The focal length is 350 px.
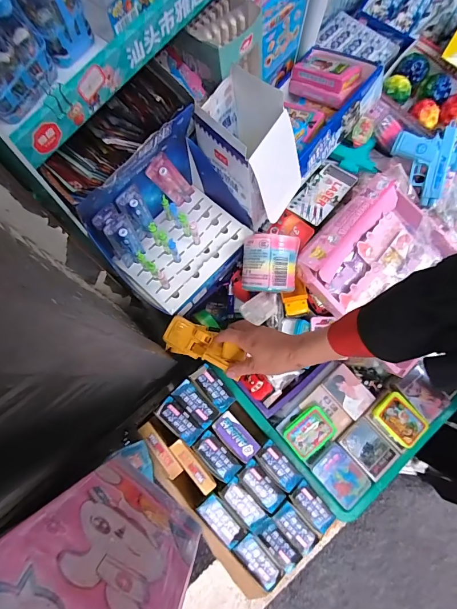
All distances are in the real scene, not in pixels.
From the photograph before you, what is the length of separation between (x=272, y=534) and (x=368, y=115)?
2.616ft

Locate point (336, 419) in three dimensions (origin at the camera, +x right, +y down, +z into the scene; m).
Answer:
(0.196, 0.207, 0.630)

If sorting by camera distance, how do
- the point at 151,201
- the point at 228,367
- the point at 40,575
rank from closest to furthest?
the point at 40,575 → the point at 228,367 → the point at 151,201

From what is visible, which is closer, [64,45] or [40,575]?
[40,575]

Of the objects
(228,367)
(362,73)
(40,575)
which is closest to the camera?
(40,575)

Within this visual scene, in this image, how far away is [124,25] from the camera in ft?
1.12

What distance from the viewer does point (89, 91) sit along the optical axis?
0.35 meters

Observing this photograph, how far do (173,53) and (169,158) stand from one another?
18.7 centimetres

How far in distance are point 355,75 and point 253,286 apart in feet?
1.48

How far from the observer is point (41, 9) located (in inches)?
11.88

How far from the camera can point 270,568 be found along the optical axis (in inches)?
21.31

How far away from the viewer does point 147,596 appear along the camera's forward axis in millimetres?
188

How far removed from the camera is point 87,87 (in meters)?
0.34

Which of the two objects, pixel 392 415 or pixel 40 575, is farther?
pixel 392 415

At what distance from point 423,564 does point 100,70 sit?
115.4 centimetres

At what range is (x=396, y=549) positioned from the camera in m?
0.84

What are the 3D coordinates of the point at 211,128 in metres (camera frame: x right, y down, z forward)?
(-0.025, -0.252, 0.499)

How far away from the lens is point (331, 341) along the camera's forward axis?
399 millimetres

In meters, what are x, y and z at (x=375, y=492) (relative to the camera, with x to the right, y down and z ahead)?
(0.256, 0.326, 0.605)

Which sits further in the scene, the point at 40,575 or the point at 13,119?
the point at 13,119

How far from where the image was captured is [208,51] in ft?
1.70

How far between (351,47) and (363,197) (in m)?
0.36

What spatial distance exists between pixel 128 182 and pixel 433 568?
1.09 meters
